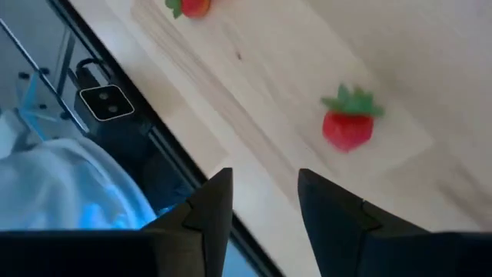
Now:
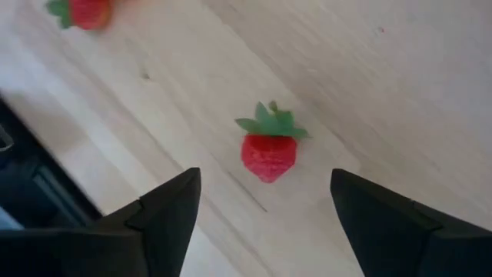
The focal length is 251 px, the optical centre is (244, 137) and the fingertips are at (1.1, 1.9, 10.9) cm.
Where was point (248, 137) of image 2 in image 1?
[331, 113]
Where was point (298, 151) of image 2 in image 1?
[375, 126]
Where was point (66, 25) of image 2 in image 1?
[176, 15]
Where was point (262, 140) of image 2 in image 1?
[343, 117]
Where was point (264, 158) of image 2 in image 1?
[344, 133]
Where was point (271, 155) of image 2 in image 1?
[351, 130]
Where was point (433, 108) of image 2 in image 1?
out of view
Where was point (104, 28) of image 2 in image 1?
[203, 17]
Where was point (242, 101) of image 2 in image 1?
[325, 80]
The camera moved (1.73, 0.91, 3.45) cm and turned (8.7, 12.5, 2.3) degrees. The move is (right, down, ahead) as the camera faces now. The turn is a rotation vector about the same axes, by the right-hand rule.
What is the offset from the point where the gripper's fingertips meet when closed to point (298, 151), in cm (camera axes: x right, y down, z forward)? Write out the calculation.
Match in image 1: (375, 126)
Lens distortion: small, but the point shifts too little to triangulate reliably
Depth ≈ 15.6 cm
Right of the camera = (x - centre x) × depth / focal length = (298 - 244) × 15.6 / 251 = 3.4 cm
Down from the camera = (y - centre y) × depth / focal length = (151 - 137) × 15.6 / 251 = 0.9 cm
From the fingertips = (right, down, depth) - fingertips = (3.4, 0.9, 15.6) - (1.1, 1.9, 10.9) = (2.3, -1.0, 4.7) cm
Is that point where the fingertips would close? no
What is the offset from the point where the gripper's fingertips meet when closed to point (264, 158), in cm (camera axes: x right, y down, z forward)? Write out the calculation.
Match in image 1: (344, 133)
Lens distortion: small
Corrected for the turn = (344, 133) rotated by (-8.7, -12.5, -2.3) degrees = (286, 168)
Parallax in x = 286 - 264 = 22 px
Pixels from centre = 286 - 244 = 42 px
Depth = (focal length × move right - pixels from centre × move ahead) / parallax = (251 × 1.73 - 42 × 3.45) / 22 = (434.23 - 144.9) / 22 = 289.33 / 22 = 13.2 cm
Right of the camera = (x - centre x) × depth / focal length = (264 - 244) × 13.2 / 251 = 1.1 cm
Down from the camera = (y - centre y) × depth / focal length = (158 - 137) × 13.2 / 251 = 1.1 cm
From the fingertips = (right, down, depth) - fingertips = (1.1, 1.1, 13.2) - (1.1, 1.9, 10.9) = (0.0, -0.8, 2.3) cm
Is that point where the fingertips would close? no
